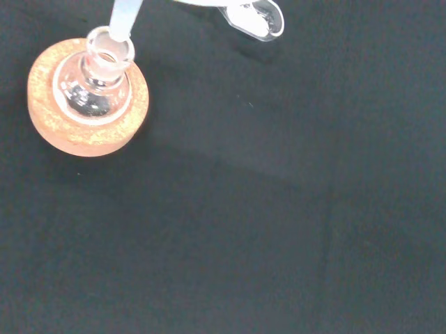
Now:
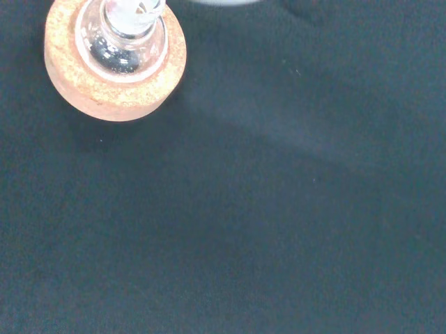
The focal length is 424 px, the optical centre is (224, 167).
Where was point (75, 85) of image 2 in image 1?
[54, 130]
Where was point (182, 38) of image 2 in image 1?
[144, 85]
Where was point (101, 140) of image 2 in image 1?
[78, 174]
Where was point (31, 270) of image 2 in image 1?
[21, 286]
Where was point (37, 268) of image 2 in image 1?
[27, 284]
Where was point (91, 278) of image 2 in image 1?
[73, 291]
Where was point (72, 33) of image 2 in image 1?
[50, 87]
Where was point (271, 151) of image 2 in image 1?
[229, 174]
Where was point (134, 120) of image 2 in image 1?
[106, 154]
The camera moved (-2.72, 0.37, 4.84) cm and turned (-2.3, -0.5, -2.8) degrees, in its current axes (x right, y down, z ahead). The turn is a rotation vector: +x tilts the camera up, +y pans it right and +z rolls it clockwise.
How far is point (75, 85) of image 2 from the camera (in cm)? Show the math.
Same point in image 1: (54, 130)
Lens distortion: small
Corrected for the turn = (54, 130) rotated by (2.3, 0.5, 2.8) degrees = (60, 105)
Parallax in y = 105 − 85 = 20 px
Pixels from centre = 105 − 167 = -62 px
Depth = (focal length × move down − pixels from centre × move ahead) / parallax = (424 × 0.37 − (-62) × 4.84) / 20 = (156.88 − (-300.08)) / 20 = 456.96 / 20 = 22.8 cm
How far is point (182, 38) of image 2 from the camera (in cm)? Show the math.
Same point in image 1: (144, 85)
Lens distortion: small
Corrected for the turn = (144, 85) rotated by (2.3, 0.5, 2.8) degrees = (152, 64)
Parallax in x = 152 − 182 = -30 px
Pixels from centre = 152 − 224 = -72 px
Depth = (focal length × move right − pixels from centre × move ahead) / parallax = (424 × (-2.72) − (-72) × 4.84) / (-30) = (-1153.28 − (-348.48)) / (-30) = -804.8 / (-30) = 26.8 cm
